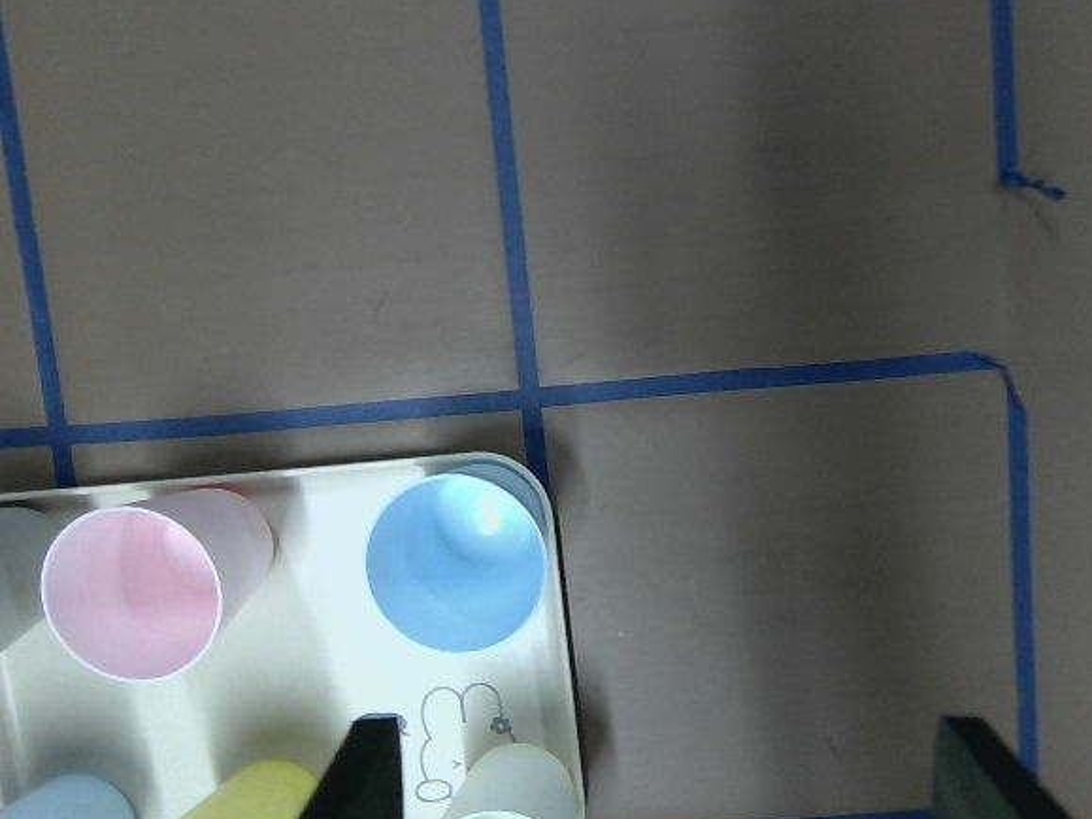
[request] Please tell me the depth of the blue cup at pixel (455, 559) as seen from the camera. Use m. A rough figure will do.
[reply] 0.44 m
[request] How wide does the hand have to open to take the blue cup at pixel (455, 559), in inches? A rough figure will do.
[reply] 3 in
